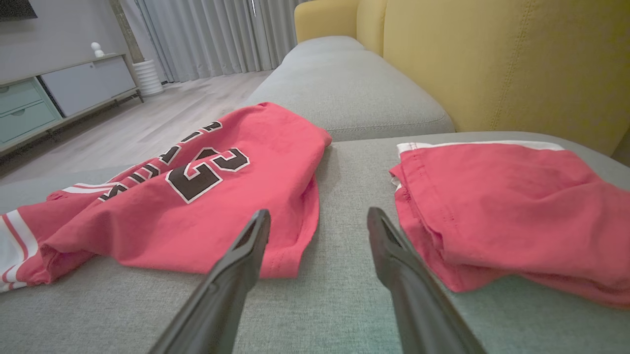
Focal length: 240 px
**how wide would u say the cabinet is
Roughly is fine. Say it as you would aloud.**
Thirty-two centimetres.

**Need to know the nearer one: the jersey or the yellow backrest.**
The jersey.

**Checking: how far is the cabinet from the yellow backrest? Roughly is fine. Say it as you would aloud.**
Two hundred sixty-two centimetres.

